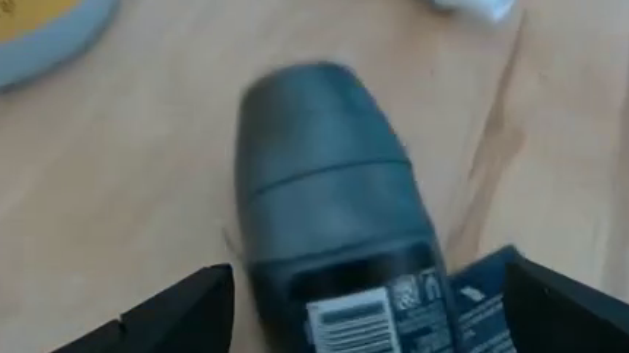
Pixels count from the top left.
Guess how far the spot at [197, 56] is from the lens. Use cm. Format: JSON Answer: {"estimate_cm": 16.9}
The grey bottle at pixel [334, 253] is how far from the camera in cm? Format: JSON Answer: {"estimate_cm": 8.5}
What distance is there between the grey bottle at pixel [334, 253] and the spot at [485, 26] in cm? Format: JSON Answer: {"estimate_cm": 14.9}
